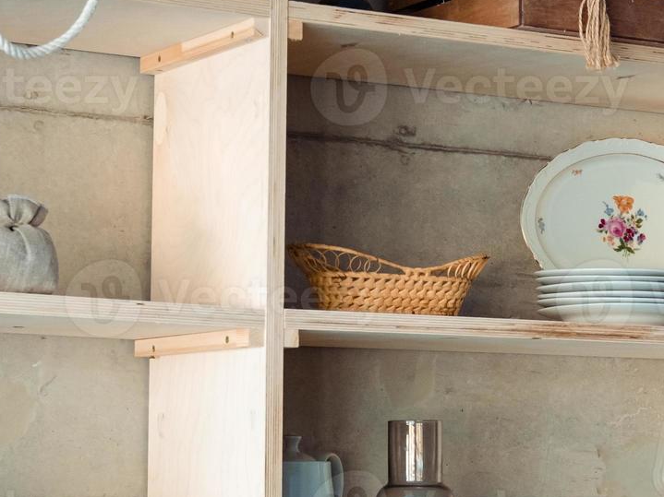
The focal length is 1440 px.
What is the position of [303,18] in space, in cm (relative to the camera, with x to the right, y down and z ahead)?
(-4, -31, 194)

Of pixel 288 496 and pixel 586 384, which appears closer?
pixel 288 496

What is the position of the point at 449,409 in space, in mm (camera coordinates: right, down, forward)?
(188, 260, 2295)

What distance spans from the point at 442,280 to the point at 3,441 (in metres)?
0.66

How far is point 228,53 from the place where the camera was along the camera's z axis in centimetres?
202

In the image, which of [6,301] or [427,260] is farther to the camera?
[427,260]

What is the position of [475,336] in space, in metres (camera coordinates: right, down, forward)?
(0.20, 0.12, 1.96)

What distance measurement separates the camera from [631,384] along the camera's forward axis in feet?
7.95

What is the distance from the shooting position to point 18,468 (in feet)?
6.69

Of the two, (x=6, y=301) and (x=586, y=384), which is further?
(x=586, y=384)

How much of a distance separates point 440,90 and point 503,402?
52 cm

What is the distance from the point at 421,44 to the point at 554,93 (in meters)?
0.40

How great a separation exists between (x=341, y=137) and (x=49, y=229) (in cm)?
48

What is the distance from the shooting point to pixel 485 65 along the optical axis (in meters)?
2.17

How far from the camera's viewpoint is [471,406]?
2.31 metres

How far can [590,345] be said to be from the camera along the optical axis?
6.90ft

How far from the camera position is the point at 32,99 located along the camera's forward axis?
2.11m

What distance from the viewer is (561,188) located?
2.36 m

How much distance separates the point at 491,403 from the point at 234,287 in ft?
1.91

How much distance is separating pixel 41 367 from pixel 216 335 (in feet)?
1.00

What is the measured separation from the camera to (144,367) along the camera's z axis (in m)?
2.13
